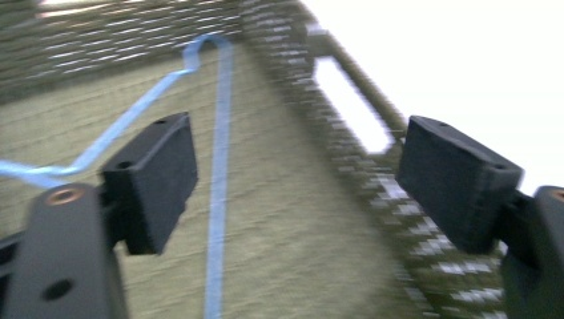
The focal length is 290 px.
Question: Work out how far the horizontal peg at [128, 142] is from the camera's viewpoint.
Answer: I can't tell, because I don't see any horizontal peg.

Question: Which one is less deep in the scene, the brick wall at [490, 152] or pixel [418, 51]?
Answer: I don't see a brick wall.

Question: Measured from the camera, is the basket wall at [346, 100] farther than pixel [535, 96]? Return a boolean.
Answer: False

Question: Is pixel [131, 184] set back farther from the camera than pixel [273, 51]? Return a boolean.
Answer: False

